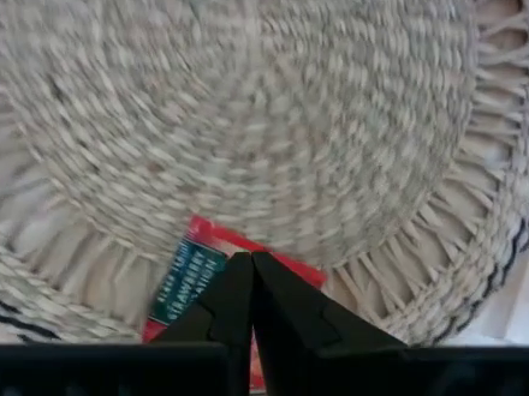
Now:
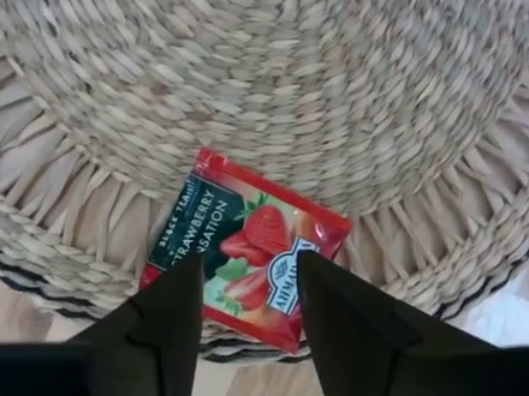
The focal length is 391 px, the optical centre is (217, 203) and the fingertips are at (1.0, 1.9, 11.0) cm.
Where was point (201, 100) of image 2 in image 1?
[190, 175]
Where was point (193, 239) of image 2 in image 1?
[187, 295]
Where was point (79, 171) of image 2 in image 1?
[88, 239]
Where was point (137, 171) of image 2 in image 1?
[138, 237]
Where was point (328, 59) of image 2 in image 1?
[296, 137]
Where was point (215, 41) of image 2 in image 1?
[201, 127]
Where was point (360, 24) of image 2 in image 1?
[320, 108]
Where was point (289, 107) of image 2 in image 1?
[265, 178]
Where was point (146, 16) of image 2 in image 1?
[142, 109]
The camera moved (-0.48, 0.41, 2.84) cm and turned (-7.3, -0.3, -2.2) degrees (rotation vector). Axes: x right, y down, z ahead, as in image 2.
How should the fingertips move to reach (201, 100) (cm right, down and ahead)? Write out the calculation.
In image 1: (190, 175)
Lens distortion: small
Without the rotation = (190, 175) rotated by (7.3, 0.3, 2.2) degrees = (194, 123)
Shift in y = 123 - 100 = 23 px
Pixels from centre = 123 - 203 = -80 px
Depth = (focal length * move down - pixels from centre * move ahead) / shift = (391 * 0.41 - (-80) * 2.84) / 23 = (160.31 - (-227.2)) / 23 = 387.51 / 23 = 16.8 cm
Right of the camera = (x - centre x) * depth / focal length = (201 - 217) * 16.8 / 391 = -0.7 cm
Down from the camera = (y - centre y) * depth / focal length = (100 - 203) * 16.8 / 391 = -4.4 cm
Offset = (right, down, depth) - fingertips = (-0.7, -4.4, 16.8) - (1.0, 1.9, 11.0) = (-1.7, -6.3, 5.8) cm
Between the fingers? no
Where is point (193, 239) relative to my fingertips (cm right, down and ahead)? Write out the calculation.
In image 1: (187, 295)
Lens distortion: small
Without the rotation = (187, 295) rotated by (7.3, 0.3, 2.2) degrees = (187, 243)
Shift in x = 187 - 193 = -6 px, too small to triangulate
Estimated depth ~ 16.7 cm
Right of the camera = (x - centre x) * depth / focal length = (193 - 217) * 16.7 / 391 = -1.0 cm
Down from the camera = (y - centre y) * depth / focal length = (239 - 203) * 16.7 / 391 = 1.5 cm
Offset = (right, down, depth) - fingertips = (-1.0, 1.5, 16.7) - (1.0, 1.9, 11.0) = (-2.0, -0.4, 5.7) cm
Between the fingers? no
